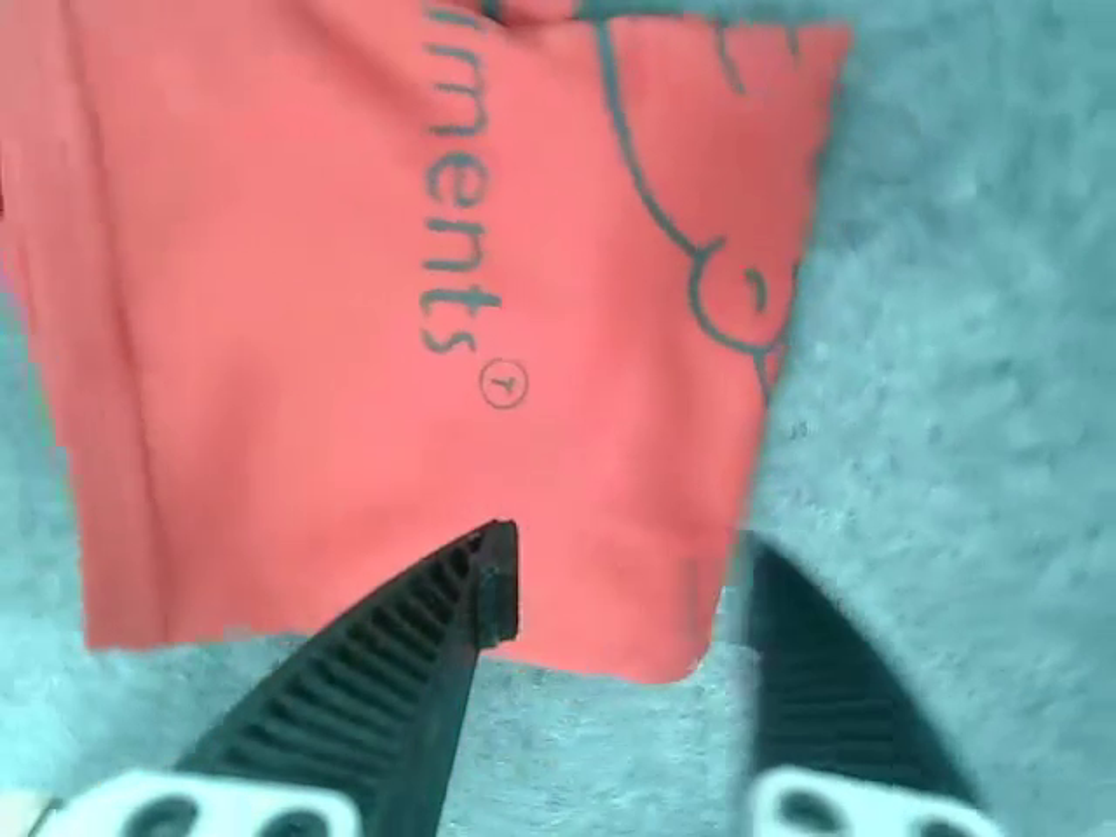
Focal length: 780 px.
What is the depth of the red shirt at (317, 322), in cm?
18.9
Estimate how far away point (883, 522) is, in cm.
20.8
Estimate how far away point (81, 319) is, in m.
0.191
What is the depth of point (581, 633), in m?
0.219
